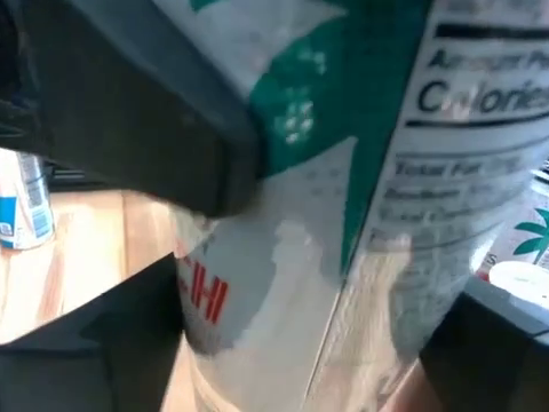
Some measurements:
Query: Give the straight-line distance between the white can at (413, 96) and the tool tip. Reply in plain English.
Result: That's about 7.3 cm.
